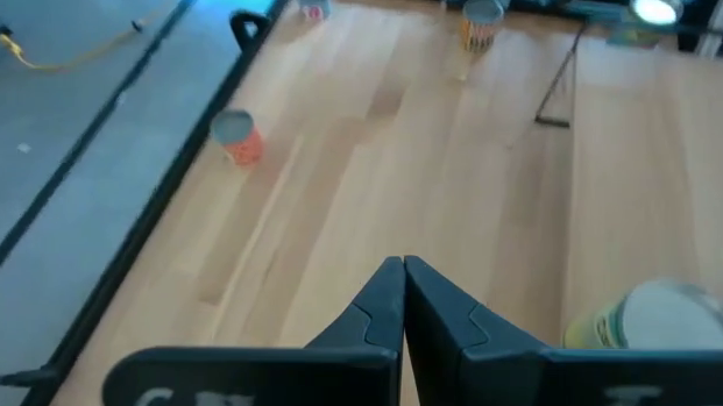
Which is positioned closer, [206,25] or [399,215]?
[399,215]

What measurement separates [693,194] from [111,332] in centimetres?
68.1

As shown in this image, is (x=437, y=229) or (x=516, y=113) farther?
(x=516, y=113)

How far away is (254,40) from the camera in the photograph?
706 mm

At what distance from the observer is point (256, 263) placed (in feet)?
1.696

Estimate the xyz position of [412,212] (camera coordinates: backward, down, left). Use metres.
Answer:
(-0.532, 0.013, -0.072)

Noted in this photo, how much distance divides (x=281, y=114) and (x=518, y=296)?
0.456 meters

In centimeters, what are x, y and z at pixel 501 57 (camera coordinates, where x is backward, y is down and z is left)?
(-65.3, -25.3, -24.3)

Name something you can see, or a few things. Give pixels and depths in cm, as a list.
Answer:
- yellow-sided can (643, 319): 22.0 cm

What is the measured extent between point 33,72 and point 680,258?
2.863m

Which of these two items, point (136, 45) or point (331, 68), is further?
point (136, 45)

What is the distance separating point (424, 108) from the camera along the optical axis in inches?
24.17

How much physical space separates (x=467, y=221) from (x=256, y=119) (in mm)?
380

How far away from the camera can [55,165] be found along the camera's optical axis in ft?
5.872

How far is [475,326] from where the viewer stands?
6.5cm

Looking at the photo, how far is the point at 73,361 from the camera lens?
0.473 meters

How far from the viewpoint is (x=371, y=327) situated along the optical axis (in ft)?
0.210

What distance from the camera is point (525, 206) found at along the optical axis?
0.521m
